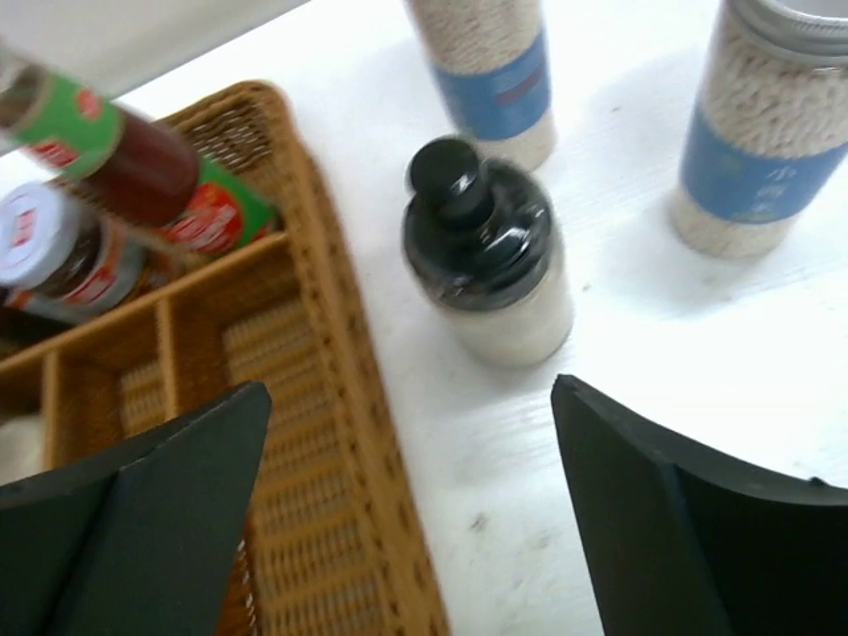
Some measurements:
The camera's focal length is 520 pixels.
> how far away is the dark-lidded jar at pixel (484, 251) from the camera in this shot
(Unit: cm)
18.5 cm
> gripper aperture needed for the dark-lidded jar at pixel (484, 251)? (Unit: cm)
5.4 cm
